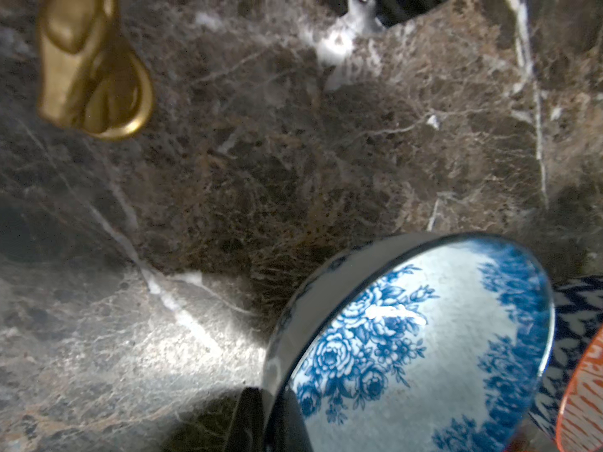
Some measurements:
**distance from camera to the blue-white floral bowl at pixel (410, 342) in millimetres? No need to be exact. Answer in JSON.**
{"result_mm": 142}

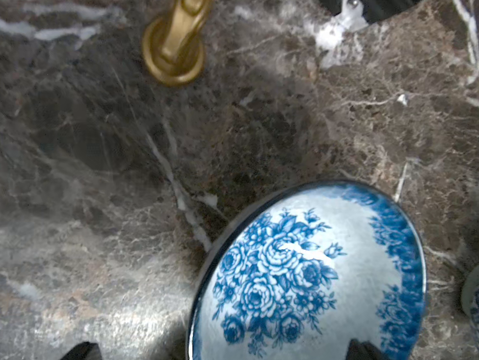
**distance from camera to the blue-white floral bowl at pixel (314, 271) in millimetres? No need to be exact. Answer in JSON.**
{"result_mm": 149}

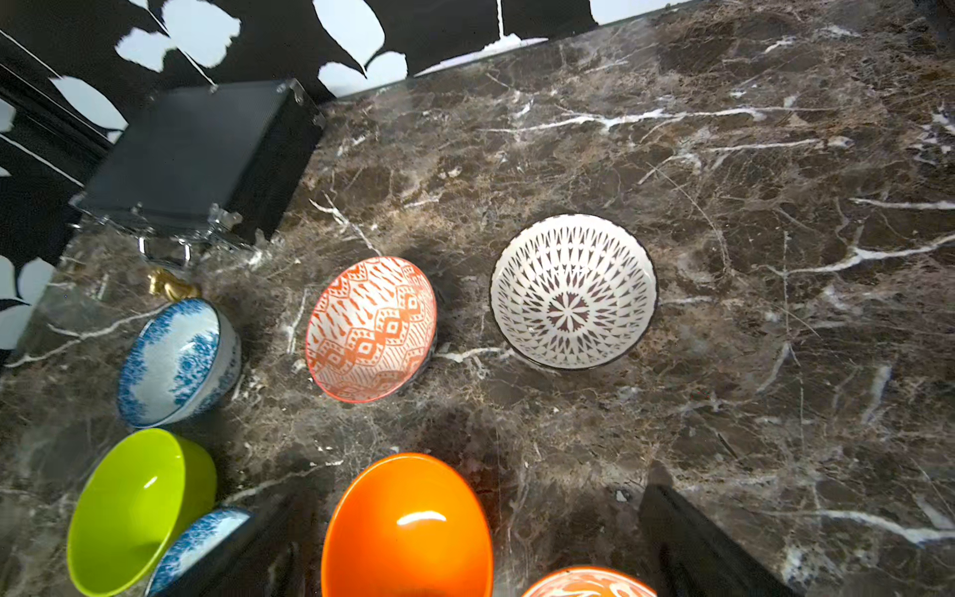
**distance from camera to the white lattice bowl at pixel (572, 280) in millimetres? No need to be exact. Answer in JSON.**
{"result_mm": 284}

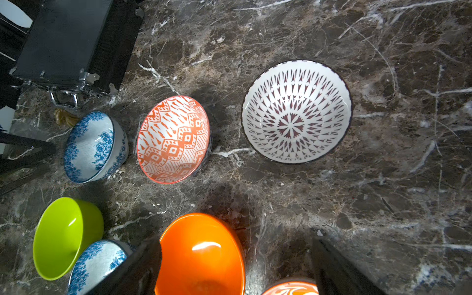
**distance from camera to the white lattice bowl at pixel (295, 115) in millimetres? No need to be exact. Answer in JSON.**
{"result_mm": 225}

